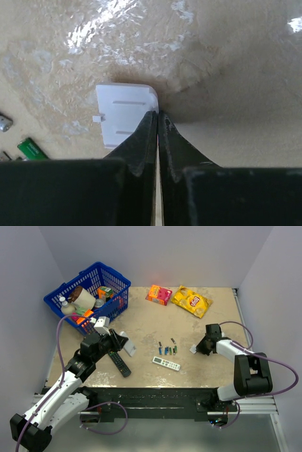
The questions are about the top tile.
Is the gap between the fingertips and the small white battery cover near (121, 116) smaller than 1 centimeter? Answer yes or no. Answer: No.
